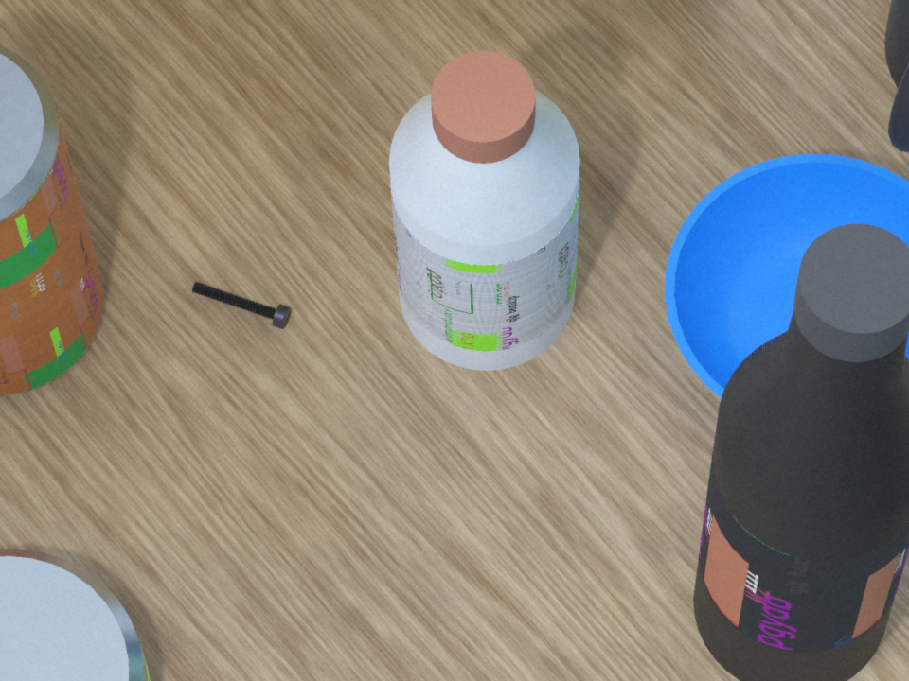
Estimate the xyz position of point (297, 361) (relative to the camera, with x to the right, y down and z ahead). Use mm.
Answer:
(-50, 7, 1068)

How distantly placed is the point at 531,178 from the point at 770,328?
126mm

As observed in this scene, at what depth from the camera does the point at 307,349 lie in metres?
1.069

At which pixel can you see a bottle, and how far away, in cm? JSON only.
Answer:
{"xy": [813, 474], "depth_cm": 87.8}

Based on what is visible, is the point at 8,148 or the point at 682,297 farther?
the point at 682,297

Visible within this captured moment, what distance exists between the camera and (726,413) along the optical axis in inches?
35.46

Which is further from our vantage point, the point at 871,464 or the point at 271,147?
the point at 271,147

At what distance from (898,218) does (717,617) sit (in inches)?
6.04

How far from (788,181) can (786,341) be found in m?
0.217

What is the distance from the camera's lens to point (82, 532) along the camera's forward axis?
1.045 meters

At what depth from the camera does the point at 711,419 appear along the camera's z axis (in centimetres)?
105.7

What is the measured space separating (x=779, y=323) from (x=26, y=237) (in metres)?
0.246

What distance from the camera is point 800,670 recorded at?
3.269 feet

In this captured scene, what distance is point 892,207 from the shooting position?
1.064 metres

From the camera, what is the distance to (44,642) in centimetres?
99.2

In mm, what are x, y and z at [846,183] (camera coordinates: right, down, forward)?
(125, -50, 1066)

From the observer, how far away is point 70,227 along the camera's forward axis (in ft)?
3.292

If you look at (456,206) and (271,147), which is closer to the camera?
(456,206)
